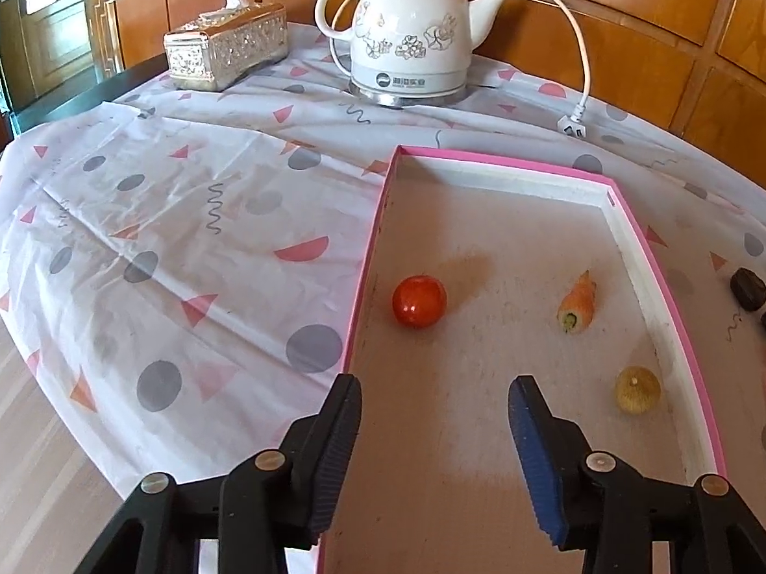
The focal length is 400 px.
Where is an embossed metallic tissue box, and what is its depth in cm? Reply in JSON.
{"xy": [226, 48], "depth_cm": 43.0}
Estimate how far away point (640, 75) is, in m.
0.427
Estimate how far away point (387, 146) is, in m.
0.354
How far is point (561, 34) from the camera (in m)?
0.440
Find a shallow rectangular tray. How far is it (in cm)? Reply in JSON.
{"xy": [700, 399], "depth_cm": 17.6}
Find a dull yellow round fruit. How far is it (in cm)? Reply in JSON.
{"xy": [638, 390], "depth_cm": 18.5}
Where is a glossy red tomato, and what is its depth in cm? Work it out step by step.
Pixel: (419, 301)
Edge pixels: (391, 301), (447, 301)
Size in the image = 447 - 391 = 56 px
Real size ~ 3.0 cm
Distance = focal length * real size / size in the image = 400 * 3.0 / 56 = 21.4 cm
